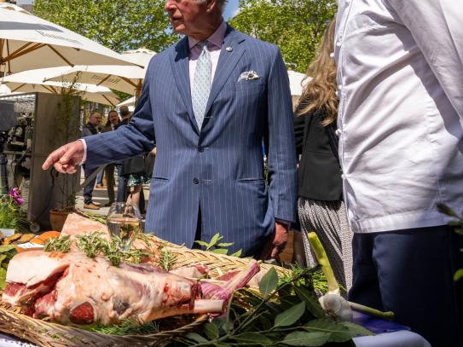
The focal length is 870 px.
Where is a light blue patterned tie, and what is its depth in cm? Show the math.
Position in the image: (201, 83)
Opposite edges: (199, 129), (205, 40)
Size in the image = √((205 − 199)² + (129 − 40)²) = 89 px
Physical size ≈ 38.1 cm
Distance = focal length × physical size / size in the image = 870 × 38.1 / 89 = 372.4 cm
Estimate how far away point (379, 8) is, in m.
2.467
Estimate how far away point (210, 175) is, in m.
3.512
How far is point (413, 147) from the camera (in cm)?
234.1
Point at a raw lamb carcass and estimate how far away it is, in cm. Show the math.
Position in the image: (98, 289)
Opposite edges: (6, 279), (224, 303)
Size in the image = √((224 − 6)² + (303 − 279)²) = 219 px
Physical size ≈ 50.7 cm
Distance = focal length × physical size / size in the image = 870 × 50.7 / 219 = 201.4 cm
